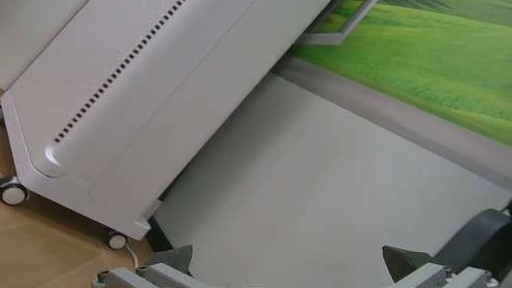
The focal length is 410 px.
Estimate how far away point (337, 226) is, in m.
0.956
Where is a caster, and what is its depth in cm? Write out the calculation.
Pixel: (12, 193)
Edge pixels: (6, 178), (18, 204)
Span in the image = √((18 - 6)² + (204 - 178)²) = 29 px
Actual span ≈ 6.0 cm
Distance = focal length · actual span / span in the image = 410 · 6.0 / 29 = 84.8 cm
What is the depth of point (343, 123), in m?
1.100
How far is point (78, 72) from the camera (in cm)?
95.6
